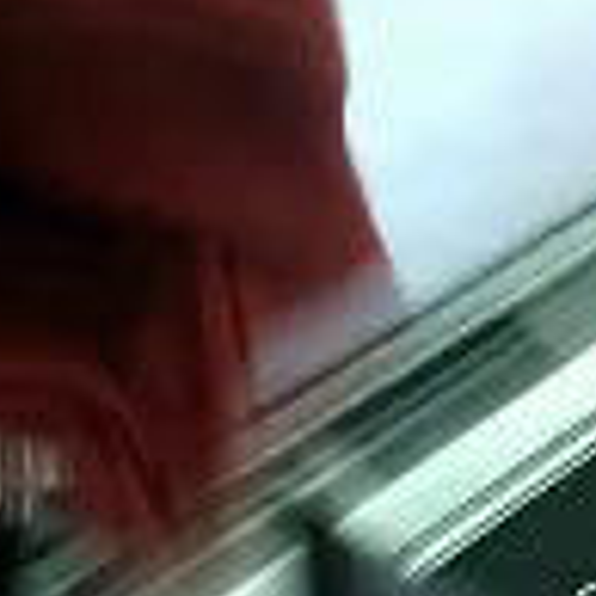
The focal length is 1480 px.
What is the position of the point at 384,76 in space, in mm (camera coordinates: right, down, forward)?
(19, -50, 338)

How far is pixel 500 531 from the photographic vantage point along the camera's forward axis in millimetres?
455

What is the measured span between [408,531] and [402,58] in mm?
154

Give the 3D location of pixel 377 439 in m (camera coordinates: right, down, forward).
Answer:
(0.021, 0.038, 0.405)

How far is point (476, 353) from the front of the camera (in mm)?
412

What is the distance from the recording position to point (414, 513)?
0.43 m

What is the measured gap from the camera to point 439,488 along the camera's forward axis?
432 millimetres

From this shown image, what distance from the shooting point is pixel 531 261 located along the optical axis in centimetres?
40.6

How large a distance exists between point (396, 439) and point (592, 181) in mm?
87

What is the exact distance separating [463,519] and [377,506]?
3.7cm

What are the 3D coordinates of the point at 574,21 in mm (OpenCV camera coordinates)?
(67, -68, 369)

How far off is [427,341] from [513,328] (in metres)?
0.03

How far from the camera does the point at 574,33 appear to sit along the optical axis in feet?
1.22

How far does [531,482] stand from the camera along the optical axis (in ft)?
1.50

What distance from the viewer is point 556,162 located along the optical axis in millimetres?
392

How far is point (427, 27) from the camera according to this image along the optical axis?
33.9cm
